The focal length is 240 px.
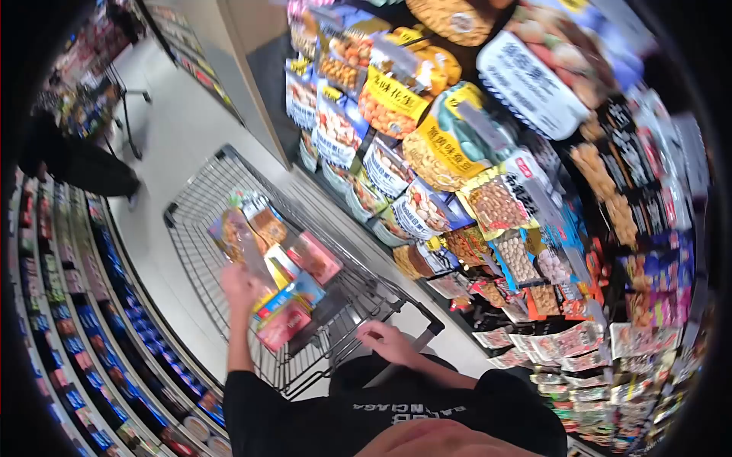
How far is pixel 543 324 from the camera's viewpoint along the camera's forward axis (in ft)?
1.823

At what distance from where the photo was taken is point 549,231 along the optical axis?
38.7cm

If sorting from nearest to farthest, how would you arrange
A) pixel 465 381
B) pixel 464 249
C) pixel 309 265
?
1. pixel 465 381
2. pixel 464 249
3. pixel 309 265

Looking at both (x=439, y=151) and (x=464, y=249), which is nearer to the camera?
(x=439, y=151)

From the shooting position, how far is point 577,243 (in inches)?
13.43

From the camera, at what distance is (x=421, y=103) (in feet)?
1.378

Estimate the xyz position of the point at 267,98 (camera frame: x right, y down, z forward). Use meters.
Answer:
(-0.460, -0.661, 0.889)

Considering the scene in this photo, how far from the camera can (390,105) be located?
1.503 feet

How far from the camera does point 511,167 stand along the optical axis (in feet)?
1.209

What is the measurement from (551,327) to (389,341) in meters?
0.545

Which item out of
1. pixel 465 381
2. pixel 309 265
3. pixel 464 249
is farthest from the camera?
pixel 309 265

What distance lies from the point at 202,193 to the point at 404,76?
0.785 metres

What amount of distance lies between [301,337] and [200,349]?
1.248 m

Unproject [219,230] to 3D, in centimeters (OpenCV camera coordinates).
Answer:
(-59.9, -3.4, 82.9)

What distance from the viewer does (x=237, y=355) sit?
16.09 inches

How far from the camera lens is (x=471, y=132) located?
14.83 inches

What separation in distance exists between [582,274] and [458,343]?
183.8 centimetres

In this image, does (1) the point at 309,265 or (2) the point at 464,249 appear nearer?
(2) the point at 464,249

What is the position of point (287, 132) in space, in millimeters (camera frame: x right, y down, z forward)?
(-408, -562, 1097)

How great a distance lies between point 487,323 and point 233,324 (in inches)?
47.69

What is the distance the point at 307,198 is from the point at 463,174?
109.1 centimetres

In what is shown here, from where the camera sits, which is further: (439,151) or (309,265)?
(309,265)

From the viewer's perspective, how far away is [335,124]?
714 mm
